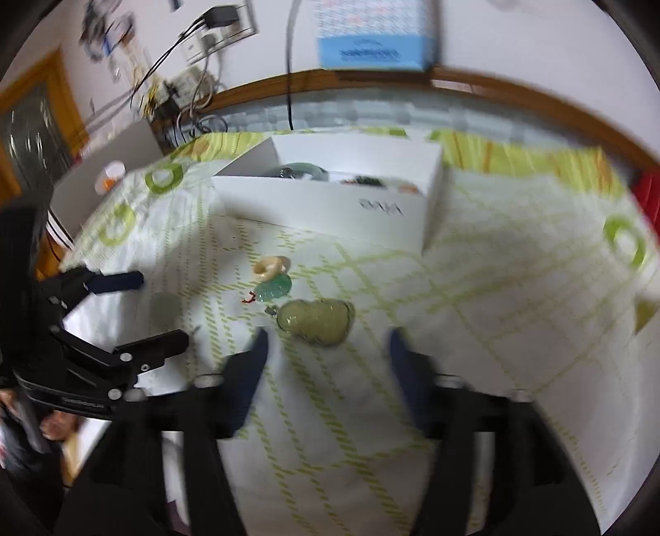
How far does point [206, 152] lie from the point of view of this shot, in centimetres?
~36.7 centimetres.

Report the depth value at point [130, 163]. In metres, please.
~0.358 metres.

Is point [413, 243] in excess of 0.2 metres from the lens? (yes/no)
No.

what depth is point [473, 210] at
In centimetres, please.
~18.3 centimetres.

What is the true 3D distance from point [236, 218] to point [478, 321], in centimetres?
~21.5 centimetres.

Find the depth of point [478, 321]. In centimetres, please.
~12.3 centimetres.

